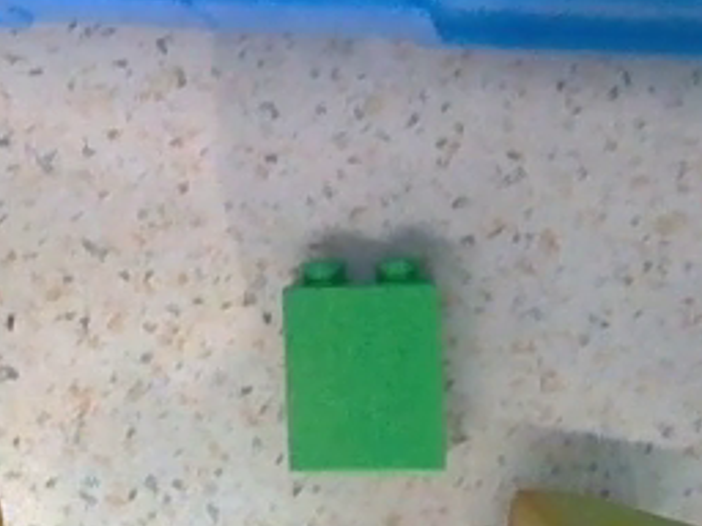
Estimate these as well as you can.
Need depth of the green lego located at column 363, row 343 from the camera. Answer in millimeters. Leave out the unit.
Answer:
218
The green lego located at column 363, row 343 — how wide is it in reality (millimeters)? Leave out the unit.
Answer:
30
